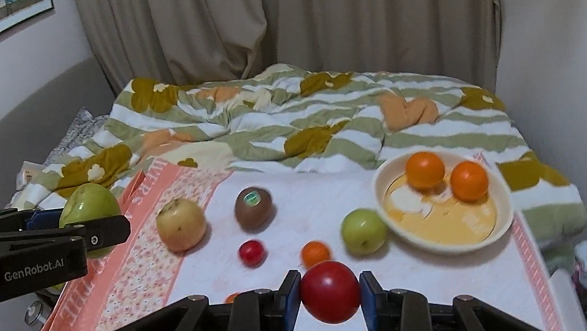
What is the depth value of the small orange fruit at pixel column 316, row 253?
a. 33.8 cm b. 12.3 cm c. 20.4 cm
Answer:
a
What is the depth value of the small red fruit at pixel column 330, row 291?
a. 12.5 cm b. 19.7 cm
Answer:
a
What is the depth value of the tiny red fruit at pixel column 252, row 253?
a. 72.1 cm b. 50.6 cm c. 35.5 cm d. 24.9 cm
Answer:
c
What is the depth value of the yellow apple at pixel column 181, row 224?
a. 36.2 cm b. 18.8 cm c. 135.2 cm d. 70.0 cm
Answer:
a
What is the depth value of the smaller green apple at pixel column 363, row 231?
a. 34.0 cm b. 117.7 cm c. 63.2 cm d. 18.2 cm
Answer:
a
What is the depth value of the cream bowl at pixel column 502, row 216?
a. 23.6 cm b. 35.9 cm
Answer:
b
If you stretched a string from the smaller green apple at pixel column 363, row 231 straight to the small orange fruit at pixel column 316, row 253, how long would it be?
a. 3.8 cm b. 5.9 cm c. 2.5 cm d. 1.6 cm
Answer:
b
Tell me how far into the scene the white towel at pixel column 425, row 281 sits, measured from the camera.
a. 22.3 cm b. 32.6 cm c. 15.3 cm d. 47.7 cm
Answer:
b
